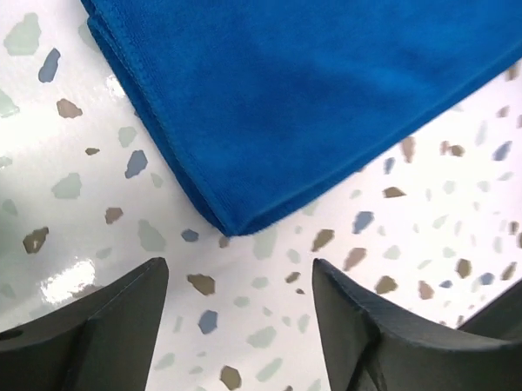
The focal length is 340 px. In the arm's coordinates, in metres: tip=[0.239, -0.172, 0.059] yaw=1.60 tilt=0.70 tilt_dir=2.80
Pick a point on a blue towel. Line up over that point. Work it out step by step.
Blue towel: at (265, 97)
Where the gripper would land: (215, 233)
Error right in the image ≈ 0.028 m
Error up in the image ≈ 0.076 m
Image right, in the arm's axes = (cos(yaw), sin(yaw)) = (cos(1.60), sin(1.60)) = (-0.029, 1.000)
Image up, in the arm's axes = (-sin(yaw), cos(yaw)) = (-1.000, -0.029)
Move = error right × image right + error up × image up = 0.028 × (-0.029, 1.000) + 0.076 × (-1.000, -0.029) = (-0.077, 0.026) m
New position = tip + move = (0.239, -0.172) + (-0.077, 0.026) = (0.162, -0.146) m
Length of the move = √((-0.077)² + 0.026²) = 0.081 m
Lined up before the move (within 0.02 m)? 0.081 ≥ 0.02, so no
